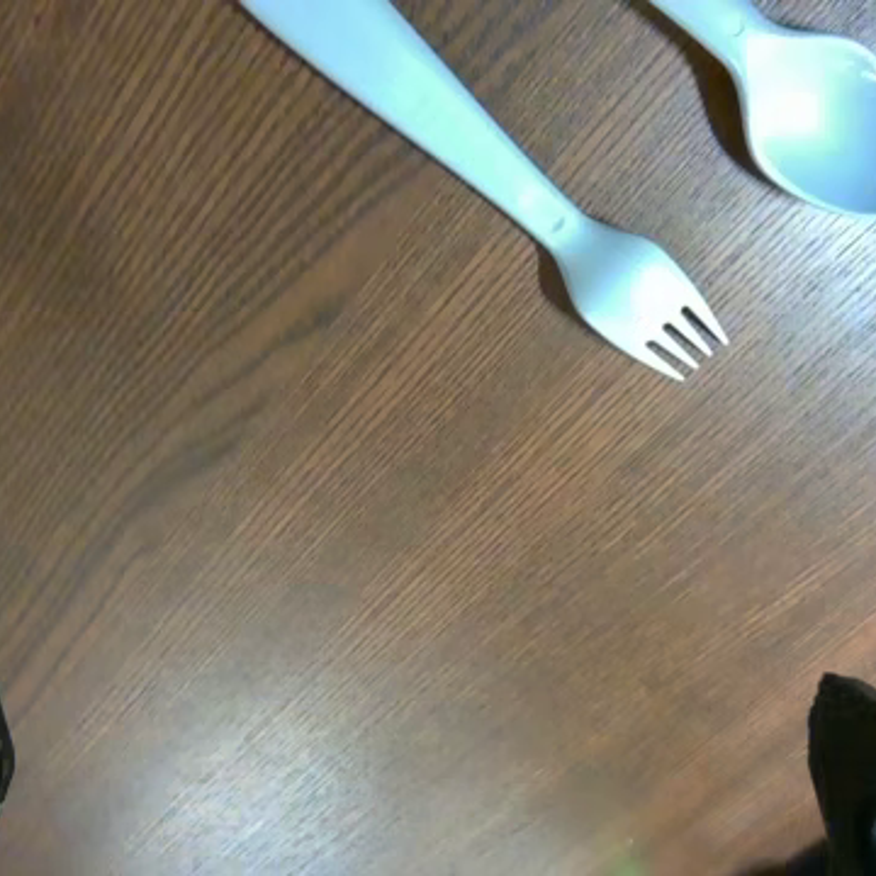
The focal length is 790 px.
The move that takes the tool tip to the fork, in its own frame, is 0.8 cm to the left, 7.9 cm up and 12.6 cm forward.
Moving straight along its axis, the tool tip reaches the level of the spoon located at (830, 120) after 12.8 cm.
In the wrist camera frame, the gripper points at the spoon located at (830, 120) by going up.
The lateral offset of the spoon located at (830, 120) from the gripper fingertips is 10.4 cm to the right.
